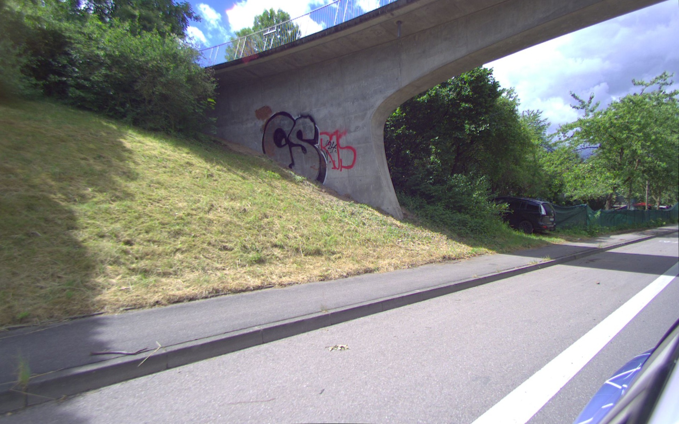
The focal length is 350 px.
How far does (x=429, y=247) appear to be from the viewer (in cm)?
1021

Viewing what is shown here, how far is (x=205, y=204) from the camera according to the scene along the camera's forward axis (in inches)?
315

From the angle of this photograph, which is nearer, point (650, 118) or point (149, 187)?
point (149, 187)

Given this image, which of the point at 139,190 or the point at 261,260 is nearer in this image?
the point at 261,260

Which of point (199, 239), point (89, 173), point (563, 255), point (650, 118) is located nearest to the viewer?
point (199, 239)

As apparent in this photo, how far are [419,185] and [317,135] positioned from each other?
17.7ft

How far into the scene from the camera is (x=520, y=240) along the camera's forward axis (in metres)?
13.0

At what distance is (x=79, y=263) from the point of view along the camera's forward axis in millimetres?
5032

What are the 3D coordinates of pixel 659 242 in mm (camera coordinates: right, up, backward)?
(14586, -1487, -15788)

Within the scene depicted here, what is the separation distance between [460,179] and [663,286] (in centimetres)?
948

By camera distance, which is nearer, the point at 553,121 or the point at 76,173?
the point at 76,173

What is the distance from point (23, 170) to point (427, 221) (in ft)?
38.1

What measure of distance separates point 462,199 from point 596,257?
614 centimetres

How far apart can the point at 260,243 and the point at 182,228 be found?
1.55m

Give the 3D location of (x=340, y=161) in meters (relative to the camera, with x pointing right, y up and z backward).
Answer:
(0.24, 1.95, -15.20)

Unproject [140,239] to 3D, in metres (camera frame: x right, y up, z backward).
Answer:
(-3.32, -0.52, -5.99)

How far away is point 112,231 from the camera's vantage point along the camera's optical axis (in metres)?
5.89

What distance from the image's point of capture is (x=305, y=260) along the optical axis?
23.9ft

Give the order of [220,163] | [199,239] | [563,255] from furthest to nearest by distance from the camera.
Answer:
[220,163], [563,255], [199,239]

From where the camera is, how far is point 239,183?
10.6m

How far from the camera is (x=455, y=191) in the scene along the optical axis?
1602cm

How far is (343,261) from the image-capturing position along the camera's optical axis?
7.68 meters

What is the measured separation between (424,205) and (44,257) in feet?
44.6
